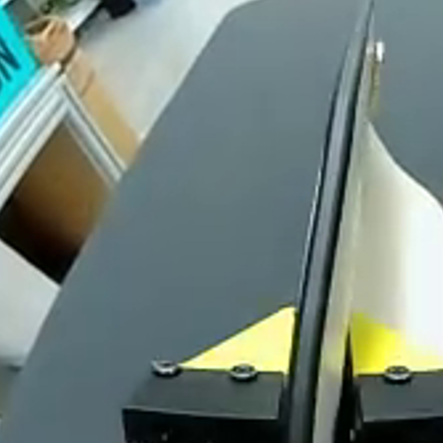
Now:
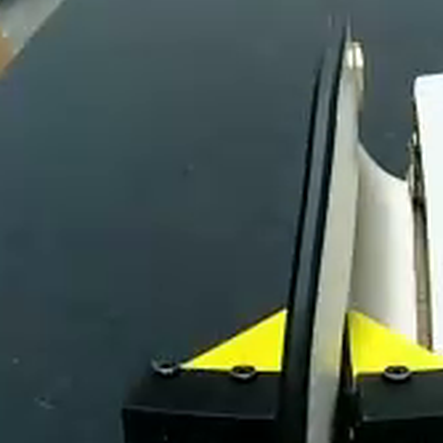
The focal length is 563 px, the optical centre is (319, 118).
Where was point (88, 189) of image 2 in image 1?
[227, 291]
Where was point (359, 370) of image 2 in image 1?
on the gripper
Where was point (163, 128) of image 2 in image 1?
[287, 239]
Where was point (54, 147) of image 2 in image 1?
[191, 247]
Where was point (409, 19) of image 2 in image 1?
out of view
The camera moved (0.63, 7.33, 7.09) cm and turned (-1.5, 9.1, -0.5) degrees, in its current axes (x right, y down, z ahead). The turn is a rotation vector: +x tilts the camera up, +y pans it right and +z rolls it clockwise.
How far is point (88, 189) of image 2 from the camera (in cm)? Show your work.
Same point in image 1: (227, 291)
Lens distortion: too large to triangulate
Depth by eye ≈ 31.3 cm
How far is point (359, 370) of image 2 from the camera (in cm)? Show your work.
Same point in image 1: it moves with the camera, so can't triangulate
Depth by eye ≈ 9.2 cm
